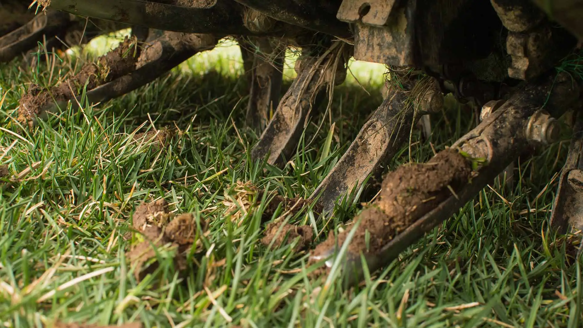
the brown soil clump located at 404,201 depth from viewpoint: 596 mm
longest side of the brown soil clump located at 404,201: 120 mm
